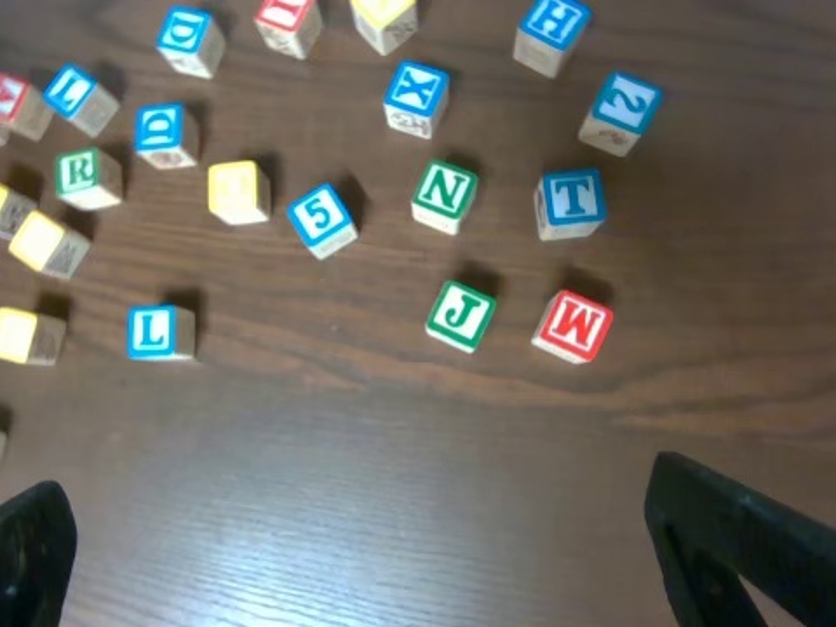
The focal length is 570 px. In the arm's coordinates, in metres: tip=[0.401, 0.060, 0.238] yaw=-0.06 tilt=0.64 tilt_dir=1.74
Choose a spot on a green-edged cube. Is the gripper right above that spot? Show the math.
Green-edged cube: pixel (462, 312)
Where the gripper would land: (413, 448)
Gap right in the picture ≈ 0.030 m
Gap up in the picture ≈ 0.075 m
Picture right, in the arm's axes = (cos(yaw), sin(yaw)) = (cos(-0.06), sin(-0.06)) = (0.998, -0.060)
Picture up, in the arm's axes = (-sin(yaw), cos(yaw)) = (0.060, 0.998)
Move = gap right · picture right + gap up · picture up = 0.030 · (0.998, -0.060) + 0.075 · (0.060, 0.998) = (0.034, 0.073) m
Goal = tip + move = (0.401, 0.060) + (0.034, 0.073) = (0.435, 0.133) m
Distance to move = √(0.034² + 0.073²) = 0.081 m
Lined up (within 0.02 m)? 0.081 ≥ 0.02, so no
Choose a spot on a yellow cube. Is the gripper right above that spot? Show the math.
Yellow cube: pixel (237, 182)
Where the gripper would land: (413, 448)
Gap right in the picture ≈ -0.102 m
Gap up in the picture ≈ 0.159 m
Picture right, in the arm's axes = (cos(yaw), sin(yaw)) = (cos(-0.06), sin(-0.06)) = (0.998, -0.060)
Picture up, in the arm's axes = (-sin(yaw), cos(yaw)) = (0.060, 0.998)
Move = gap right · picture right + gap up · picture up = -0.102 · (0.998, -0.060) + 0.159 · (0.060, 0.998) = (-0.092, 0.165) m
Goal = tip + move = (0.401, 0.060) + (-0.092, 0.165) = (0.309, 0.225) m
Distance to move = √((-0.092)² + 0.165²) = 0.189 m
Lined up (within 0.02 m)? 0.189 ≥ 0.02, so no
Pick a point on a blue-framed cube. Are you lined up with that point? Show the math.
Blue-framed cube: pixel (323, 225)
Where the gripper would land: (413, 448)
Gap right in the picture ≈ -0.048 m
Gap up in the picture ≈ 0.128 m
Picture right, in the arm's axes = (cos(yaw), sin(yaw)) = (cos(-0.06), sin(-0.06)) = (0.998, -0.060)
Picture up, in the arm's axes = (-sin(yaw), cos(yaw)) = (0.060, 0.998)
Move = gap right · picture right + gap up · picture up = -0.048 · (0.998, -0.060) + 0.128 · (0.060, 0.998) = (-0.040, 0.131) m
Goal = tip + move = (0.401, 0.060) + (-0.040, 0.131) = (0.361, 0.191) m
Distance to move = √((-0.040)² + 0.131²) = 0.137 m
Lined up (within 0.02 m)? 0.137 ≥ 0.02, so no
